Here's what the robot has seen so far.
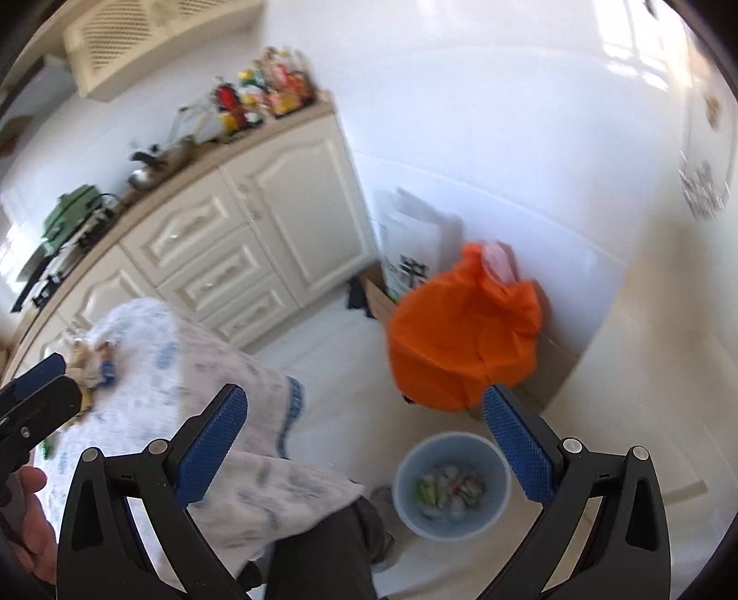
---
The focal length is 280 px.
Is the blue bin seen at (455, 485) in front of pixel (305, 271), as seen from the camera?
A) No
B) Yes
B
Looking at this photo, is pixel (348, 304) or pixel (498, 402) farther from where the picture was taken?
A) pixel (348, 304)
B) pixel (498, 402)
A
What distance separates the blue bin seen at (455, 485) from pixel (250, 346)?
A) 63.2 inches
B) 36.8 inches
B
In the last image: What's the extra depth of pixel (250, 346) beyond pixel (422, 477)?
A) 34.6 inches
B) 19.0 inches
B
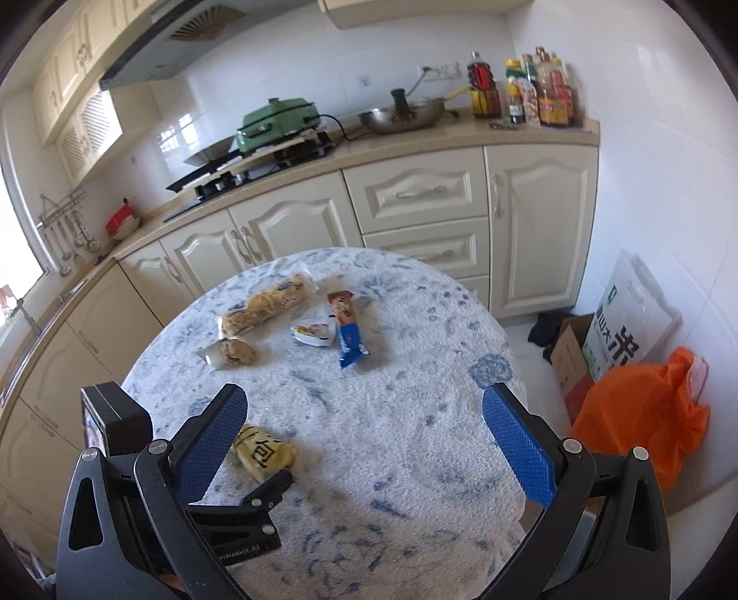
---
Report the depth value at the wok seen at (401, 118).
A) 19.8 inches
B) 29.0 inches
B
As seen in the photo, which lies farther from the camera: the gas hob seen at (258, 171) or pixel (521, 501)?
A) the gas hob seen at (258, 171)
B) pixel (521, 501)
A
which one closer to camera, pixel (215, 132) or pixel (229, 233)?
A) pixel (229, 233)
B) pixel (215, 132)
A
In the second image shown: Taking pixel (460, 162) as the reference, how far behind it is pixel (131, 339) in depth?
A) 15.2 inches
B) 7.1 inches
A
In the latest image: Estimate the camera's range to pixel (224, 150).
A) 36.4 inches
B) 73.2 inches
A
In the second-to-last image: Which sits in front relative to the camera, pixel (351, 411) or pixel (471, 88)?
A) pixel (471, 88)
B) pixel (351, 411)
A
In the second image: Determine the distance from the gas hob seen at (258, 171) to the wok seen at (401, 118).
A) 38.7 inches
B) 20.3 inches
B
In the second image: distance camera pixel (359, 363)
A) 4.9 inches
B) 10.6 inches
B
